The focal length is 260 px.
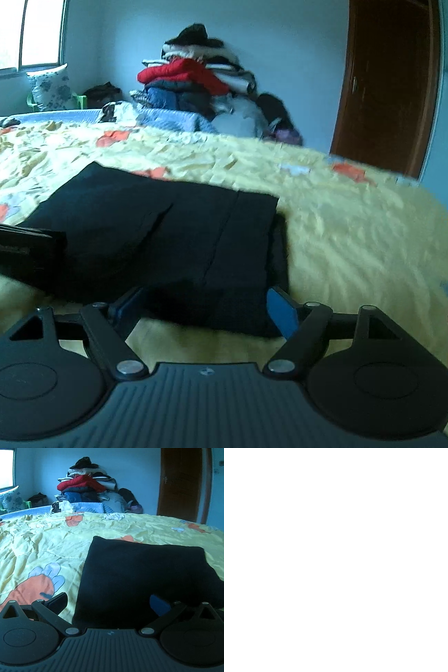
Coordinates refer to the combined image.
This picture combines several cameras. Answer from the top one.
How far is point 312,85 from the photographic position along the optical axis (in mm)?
1992

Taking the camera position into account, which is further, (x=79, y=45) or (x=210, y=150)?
(x=79, y=45)

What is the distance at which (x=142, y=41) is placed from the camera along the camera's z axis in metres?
2.09

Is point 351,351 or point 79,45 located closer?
point 351,351

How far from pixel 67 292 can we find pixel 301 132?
2.41 metres

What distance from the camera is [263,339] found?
15.7 centimetres

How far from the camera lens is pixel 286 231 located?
274 mm

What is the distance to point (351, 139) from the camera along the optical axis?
6.771 ft

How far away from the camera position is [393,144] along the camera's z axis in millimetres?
1953

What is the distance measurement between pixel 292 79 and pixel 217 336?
240.0cm

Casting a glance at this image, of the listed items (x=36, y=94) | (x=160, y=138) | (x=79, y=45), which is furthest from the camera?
(x=79, y=45)

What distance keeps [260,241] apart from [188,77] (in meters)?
1.71

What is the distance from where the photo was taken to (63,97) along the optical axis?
1753mm

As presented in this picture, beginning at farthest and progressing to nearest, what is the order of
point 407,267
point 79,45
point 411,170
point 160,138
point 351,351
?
point 79,45 → point 411,170 → point 160,138 → point 407,267 → point 351,351

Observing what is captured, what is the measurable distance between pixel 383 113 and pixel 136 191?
7.976 ft

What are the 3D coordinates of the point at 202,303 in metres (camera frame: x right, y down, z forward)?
(-0.014, 0.051, 0.162)

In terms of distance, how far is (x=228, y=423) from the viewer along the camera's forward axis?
38 mm

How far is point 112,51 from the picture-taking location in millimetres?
2186

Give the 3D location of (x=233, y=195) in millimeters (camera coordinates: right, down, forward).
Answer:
(10, -30, 266)

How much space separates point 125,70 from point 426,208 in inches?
113.96

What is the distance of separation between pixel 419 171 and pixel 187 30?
1.98m

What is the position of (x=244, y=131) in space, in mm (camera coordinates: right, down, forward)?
(161, -693, 1827)

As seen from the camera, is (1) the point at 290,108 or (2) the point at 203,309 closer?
(2) the point at 203,309
